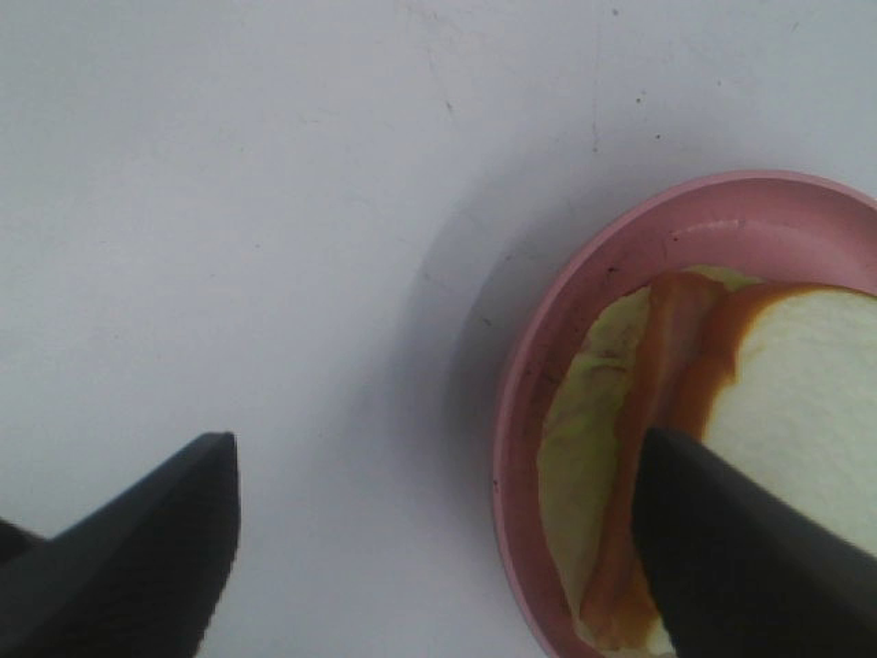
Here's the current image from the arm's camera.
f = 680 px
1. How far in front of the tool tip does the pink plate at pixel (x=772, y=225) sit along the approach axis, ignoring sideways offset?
0.149 m.
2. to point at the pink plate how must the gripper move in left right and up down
Right 0.128 m, then up 0.007 m.
